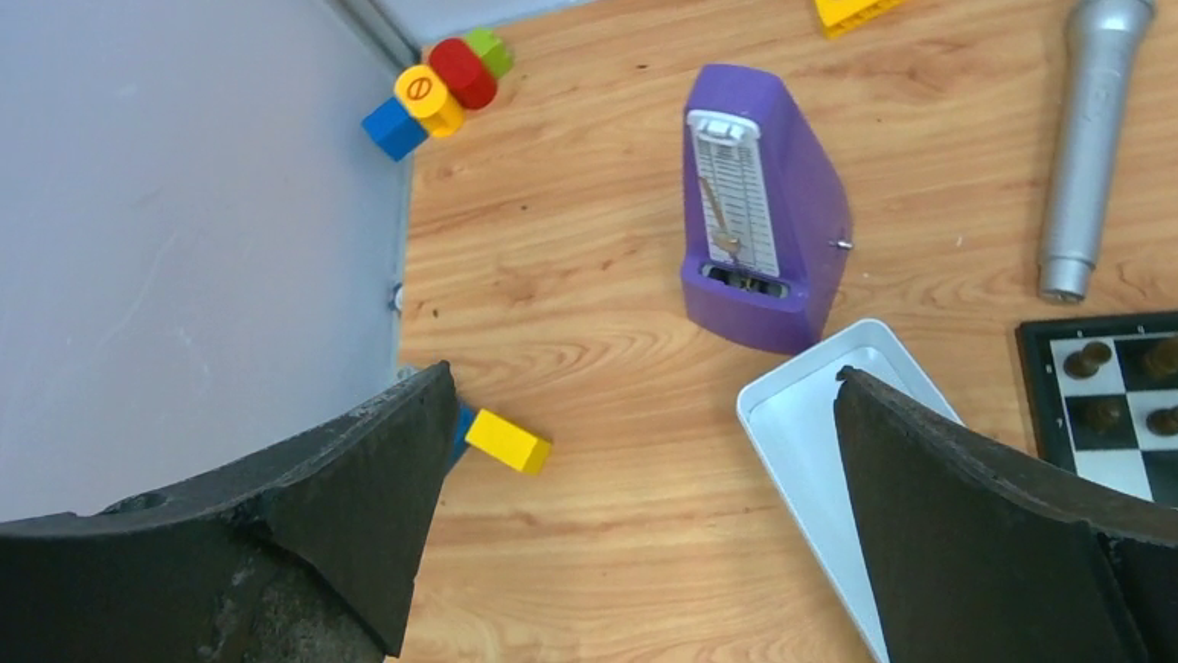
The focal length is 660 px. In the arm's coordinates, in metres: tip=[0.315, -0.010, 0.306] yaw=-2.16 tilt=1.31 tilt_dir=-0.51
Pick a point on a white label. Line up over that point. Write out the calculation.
White label: pixel (727, 134)
Spot straight below the gripper: (780, 514)
Offset right in the image ≈ 0.007 m (as if seen from straight overhead; perspective puts the point's pixel left of the landing spot)
Offset up in the image ≈ 0.138 m
Image right, in the arm's axes = (cos(yaw), sin(yaw)) = (cos(-2.16), sin(-2.16)) = (-0.556, -0.831)
Image up, in the arm's axes = (-sin(yaw), cos(yaw)) = (0.831, -0.556)
Move = offset right · image right + offset up · image up = 0.007 · (-0.556, -0.831) + 0.138 · (0.831, -0.556) = (0.111, -0.083) m
Goal = tip + move = (0.315, -0.010) + (0.111, -0.083) = (0.426, -0.093) m
Distance to move = √(0.111² + (-0.083)²) = 0.139 m
Lined up to begin with (within 0.02 m)? 0.139 ≥ 0.02, so no
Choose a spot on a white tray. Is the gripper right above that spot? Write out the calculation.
White tray: pixel (785, 398)
Spot straight below the gripper: (780, 514)
Offset right in the image ≈ 0.009 m
Offset up in the image ≈ 0.072 m
Image right, in the arm's axes = (cos(yaw), sin(yaw)) = (cos(-2.16), sin(-2.16)) = (-0.556, -0.831)
Image up, in the arm's axes = (-sin(yaw), cos(yaw)) = (0.831, -0.556)
Move = offset right · image right + offset up · image up = 0.009 · (-0.556, -0.831) + 0.072 · (0.831, -0.556) = (0.055, -0.048) m
Goal = tip + move = (0.315, -0.010) + (0.055, -0.048) = (0.370, -0.058) m
Distance to move = √(0.055² + (-0.048)²) = 0.073 m
Lined up (within 0.02 m)? 0.073 ≥ 0.02, so no
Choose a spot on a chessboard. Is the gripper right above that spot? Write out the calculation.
Chessboard: pixel (1154, 386)
Spot straight below the gripper: (780, 514)
Offset right in the image ≈ 0.212 m
Offset up in the image ≈ 0.061 m
Image right, in the arm's axes = (cos(yaw), sin(yaw)) = (cos(-2.16), sin(-2.16)) = (-0.556, -0.831)
Image up, in the arm's axes = (-sin(yaw), cos(yaw)) = (0.831, -0.556)
Move = offset right · image right + offset up · image up = 0.212 · (-0.556, -0.831) + 0.061 · (0.831, -0.556) = (-0.067, -0.210) m
Goal = tip + move = (0.315, -0.010) + (-0.067, -0.210) = (0.248, -0.220) m
Distance to move = √((-0.067)² + (-0.210)²) = 0.220 m
Lined up (within 0.02 m)? 0.220 ≥ 0.02, so no
